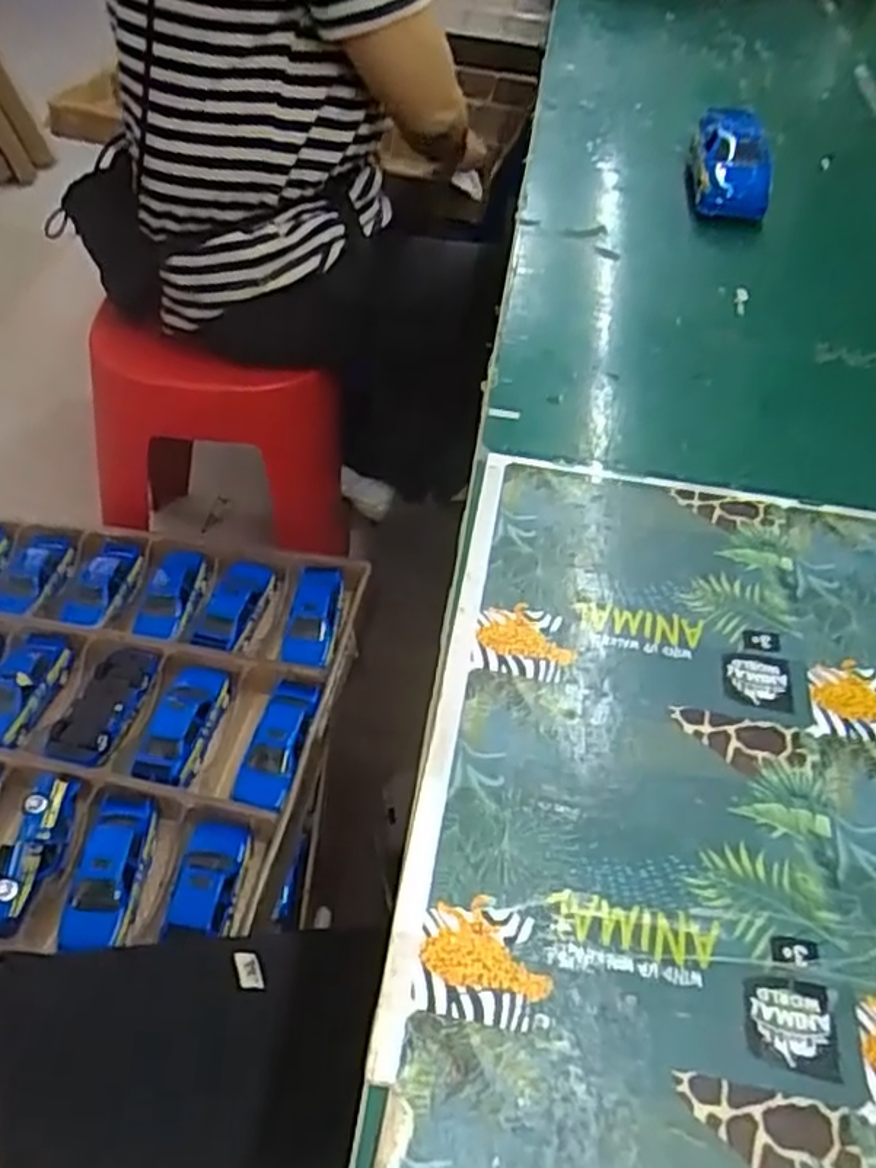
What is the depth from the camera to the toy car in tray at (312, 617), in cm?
86.9
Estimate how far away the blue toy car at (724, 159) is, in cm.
65.3
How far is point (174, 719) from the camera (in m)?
0.769
